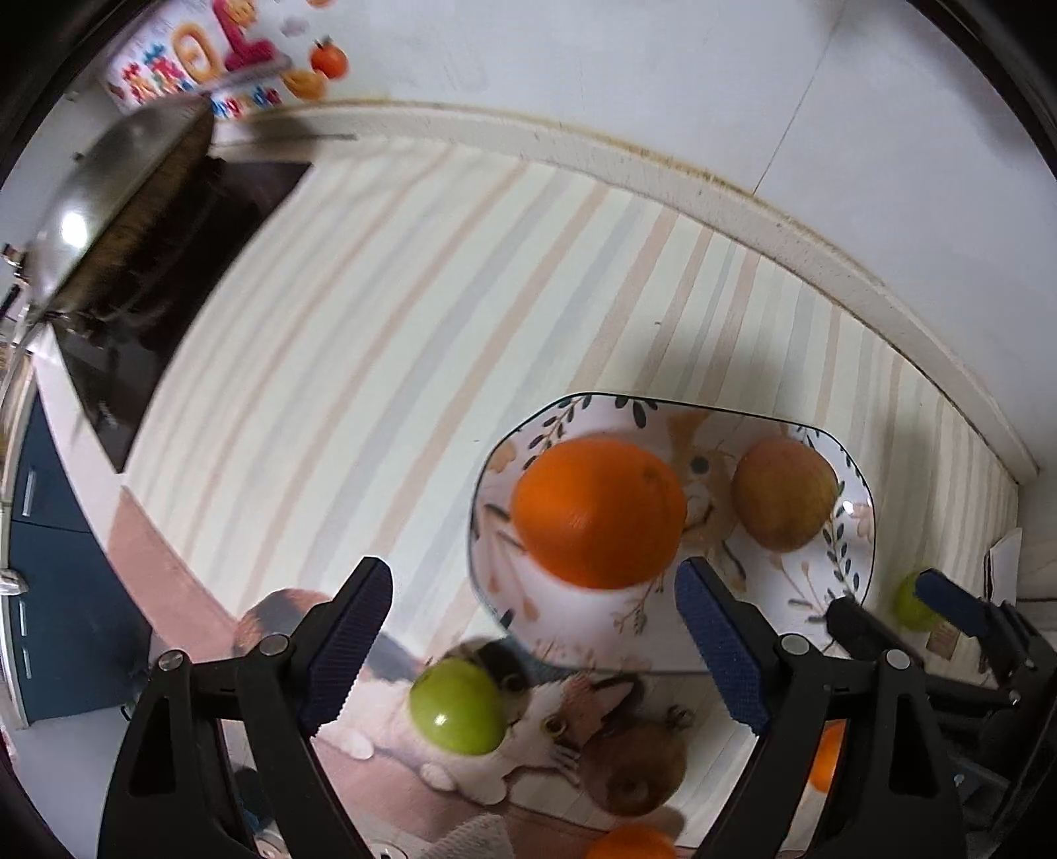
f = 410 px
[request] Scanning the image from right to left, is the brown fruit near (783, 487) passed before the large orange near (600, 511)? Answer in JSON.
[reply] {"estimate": "yes"}
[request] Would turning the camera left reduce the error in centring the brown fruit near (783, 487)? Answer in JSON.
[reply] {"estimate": "no"}
